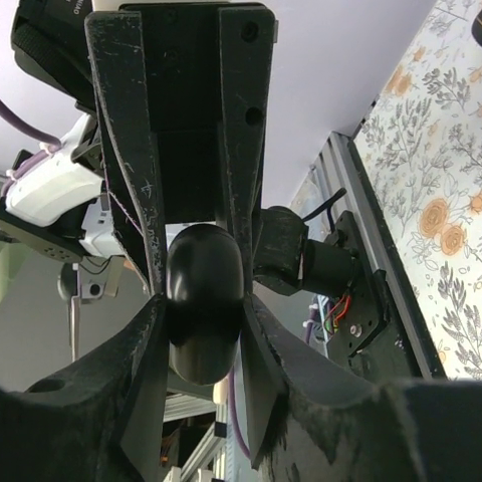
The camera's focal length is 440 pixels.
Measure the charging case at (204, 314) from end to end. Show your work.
Real span: about 5.0 cm
Opposite edges: (203, 384), (206, 225)
Span in the image = sqrt((206 - 203)^2 + (384 - 225)^2) = 159 px
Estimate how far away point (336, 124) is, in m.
0.737
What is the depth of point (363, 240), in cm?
53.1
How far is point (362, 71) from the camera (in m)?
0.672
